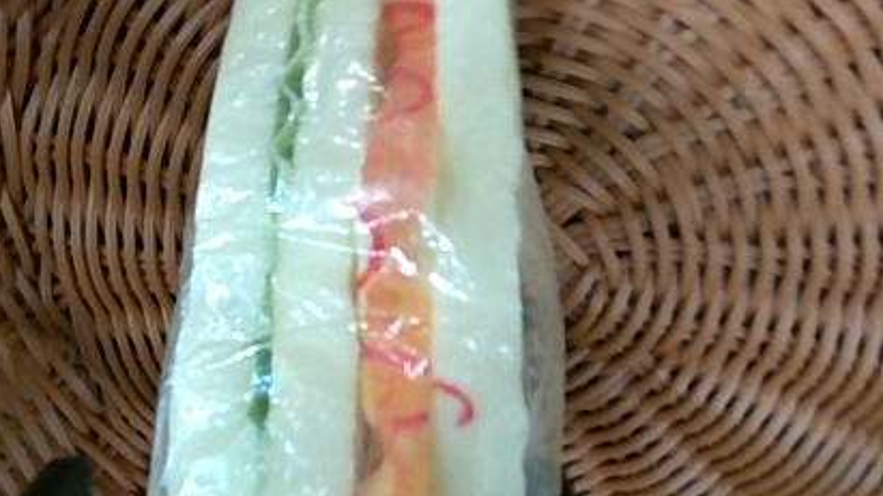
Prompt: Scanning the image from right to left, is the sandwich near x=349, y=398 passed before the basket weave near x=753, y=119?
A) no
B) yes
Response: A

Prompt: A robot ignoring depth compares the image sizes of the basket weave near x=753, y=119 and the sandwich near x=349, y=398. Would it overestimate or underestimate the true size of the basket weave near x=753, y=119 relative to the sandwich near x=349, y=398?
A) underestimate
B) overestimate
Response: A

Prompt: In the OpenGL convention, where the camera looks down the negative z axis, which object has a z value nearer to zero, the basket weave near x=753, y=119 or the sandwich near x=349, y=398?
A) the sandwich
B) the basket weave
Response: A

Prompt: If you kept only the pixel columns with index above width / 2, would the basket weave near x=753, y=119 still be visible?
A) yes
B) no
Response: A

